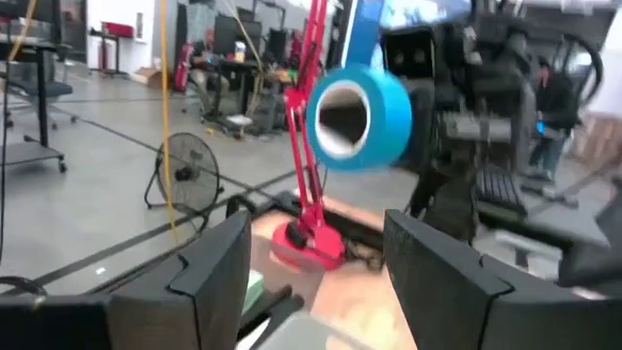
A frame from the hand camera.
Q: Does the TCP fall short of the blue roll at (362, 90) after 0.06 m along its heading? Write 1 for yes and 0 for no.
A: 1
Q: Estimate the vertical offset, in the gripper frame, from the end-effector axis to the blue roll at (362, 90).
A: up by 27 mm
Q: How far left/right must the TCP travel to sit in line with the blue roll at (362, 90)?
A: right by 33 mm
